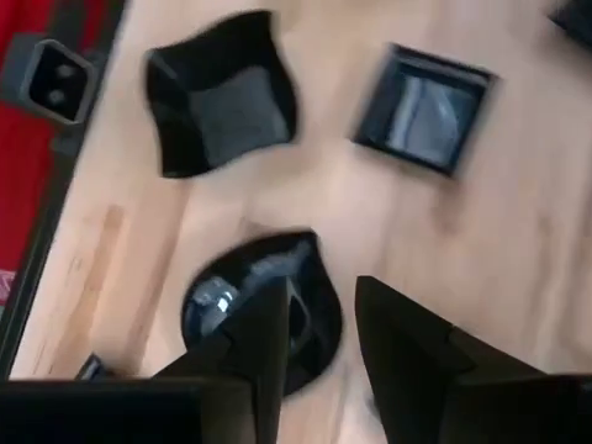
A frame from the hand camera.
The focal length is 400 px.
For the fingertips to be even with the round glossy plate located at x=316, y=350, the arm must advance 77 mm.
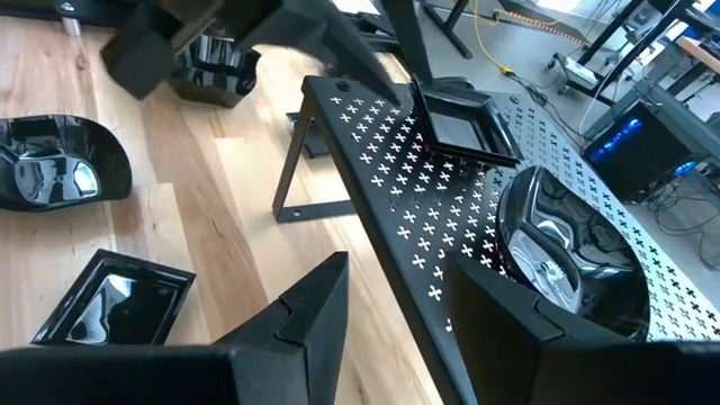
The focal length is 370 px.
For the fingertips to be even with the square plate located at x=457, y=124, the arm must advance 147 mm.
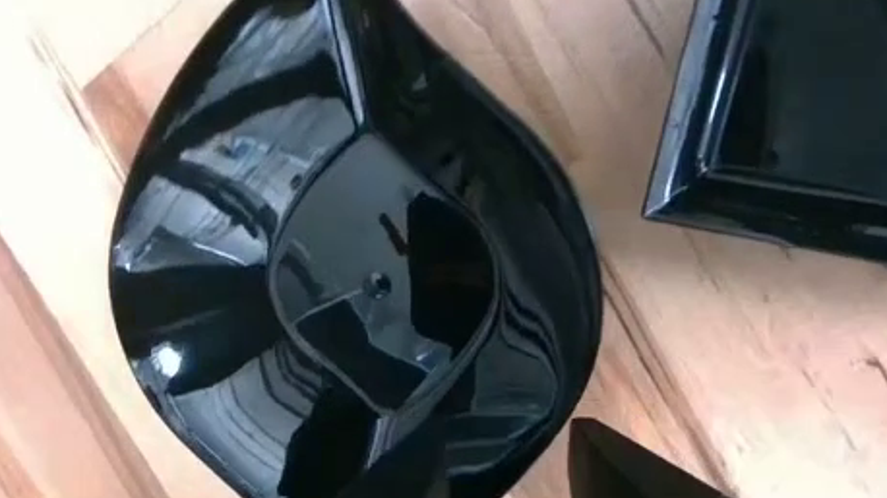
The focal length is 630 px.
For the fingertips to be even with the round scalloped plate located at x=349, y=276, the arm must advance 6 mm.
